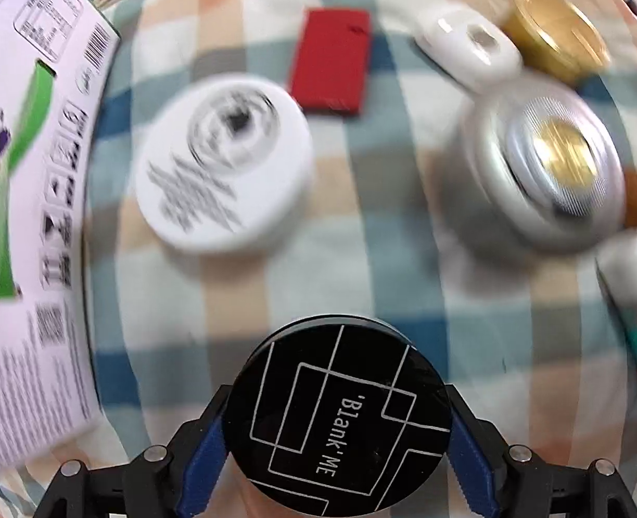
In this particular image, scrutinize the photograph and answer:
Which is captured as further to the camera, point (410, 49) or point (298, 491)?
point (410, 49)

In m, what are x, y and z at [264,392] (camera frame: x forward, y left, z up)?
(0.087, 0.016, -0.039)

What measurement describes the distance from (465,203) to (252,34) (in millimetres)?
145

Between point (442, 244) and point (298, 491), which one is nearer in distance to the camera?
point (298, 491)

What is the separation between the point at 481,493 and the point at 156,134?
17.0 cm

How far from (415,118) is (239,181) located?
8.8 centimetres

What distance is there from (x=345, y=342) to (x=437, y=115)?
0.119 metres

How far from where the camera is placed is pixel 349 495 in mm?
87

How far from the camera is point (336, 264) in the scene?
0.138m

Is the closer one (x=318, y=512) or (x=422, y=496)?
(x=318, y=512)

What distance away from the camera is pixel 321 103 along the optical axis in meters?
0.139

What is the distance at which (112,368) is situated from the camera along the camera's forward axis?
138 mm

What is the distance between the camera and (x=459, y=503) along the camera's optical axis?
0.408 feet

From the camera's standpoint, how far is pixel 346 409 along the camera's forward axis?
0.086m

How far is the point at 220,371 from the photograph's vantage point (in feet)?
0.449

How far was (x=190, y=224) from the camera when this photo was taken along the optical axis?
0.377 feet

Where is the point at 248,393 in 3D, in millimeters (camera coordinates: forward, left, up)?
(88, 21, -40)

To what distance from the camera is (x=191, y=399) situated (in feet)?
0.448

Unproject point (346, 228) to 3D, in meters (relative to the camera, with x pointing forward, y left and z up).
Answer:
(0.139, -0.012, 0.013)

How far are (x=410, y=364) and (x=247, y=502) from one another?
125 millimetres

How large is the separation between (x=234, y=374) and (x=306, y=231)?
0.072 m
